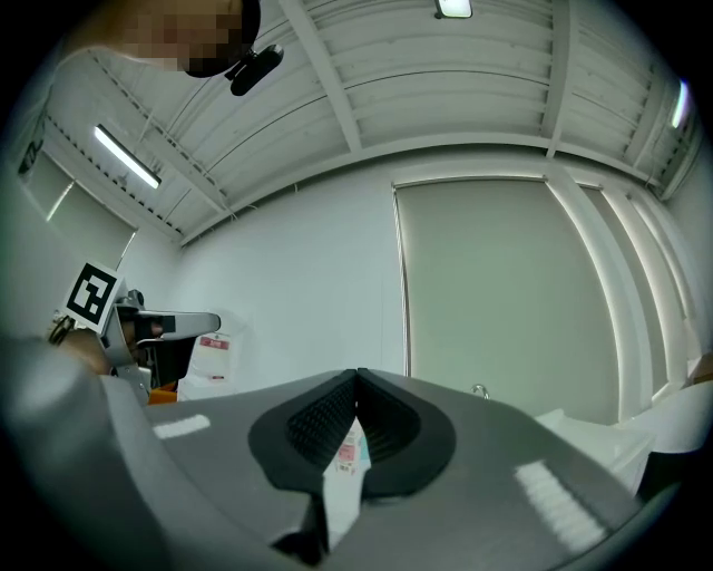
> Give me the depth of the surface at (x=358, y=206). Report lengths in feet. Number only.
3.8
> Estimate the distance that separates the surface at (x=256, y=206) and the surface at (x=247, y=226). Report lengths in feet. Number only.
1.1
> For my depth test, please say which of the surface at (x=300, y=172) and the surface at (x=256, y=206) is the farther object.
surface at (x=256, y=206)
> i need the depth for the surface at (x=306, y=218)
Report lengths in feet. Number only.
4.3
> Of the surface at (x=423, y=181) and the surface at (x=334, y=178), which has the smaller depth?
surface at (x=423, y=181)
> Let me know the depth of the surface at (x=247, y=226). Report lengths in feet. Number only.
5.4
